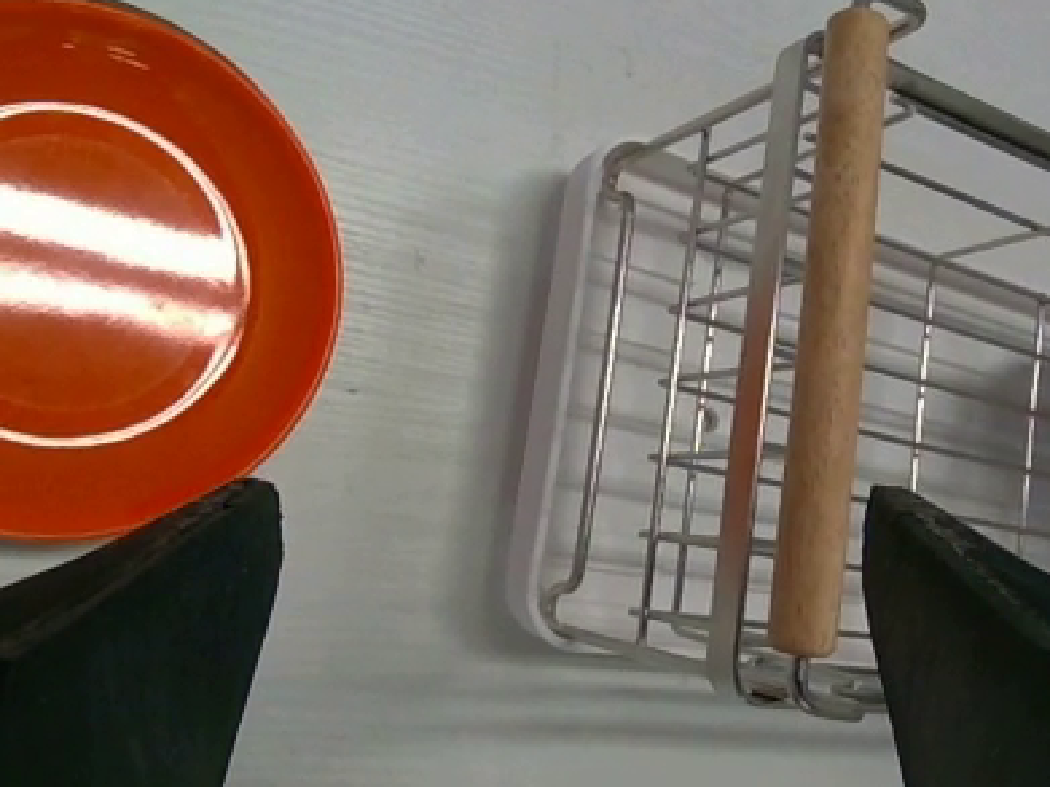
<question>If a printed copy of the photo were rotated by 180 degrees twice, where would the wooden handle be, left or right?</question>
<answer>right</answer>
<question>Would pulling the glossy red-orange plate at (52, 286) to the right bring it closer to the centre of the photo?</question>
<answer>yes</answer>
